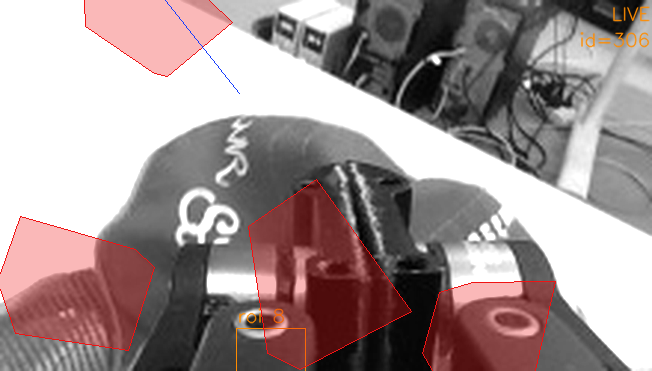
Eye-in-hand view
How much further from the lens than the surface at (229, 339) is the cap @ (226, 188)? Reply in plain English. It's 110 mm farther away.
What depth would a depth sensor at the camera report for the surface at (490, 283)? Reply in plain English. Approximately 89 mm.
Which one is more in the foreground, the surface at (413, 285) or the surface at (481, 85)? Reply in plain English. The nearer one is the surface at (413, 285).
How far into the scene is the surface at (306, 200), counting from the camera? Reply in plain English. Estimated at 121 mm.
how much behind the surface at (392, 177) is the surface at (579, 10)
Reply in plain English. About 2585 mm further away.
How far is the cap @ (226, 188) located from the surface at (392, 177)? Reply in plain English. That's roughly 61 mm.
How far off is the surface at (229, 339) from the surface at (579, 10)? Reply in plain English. Roughly 2938 mm.
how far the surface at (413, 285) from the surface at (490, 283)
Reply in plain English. They're about 11 mm apart.
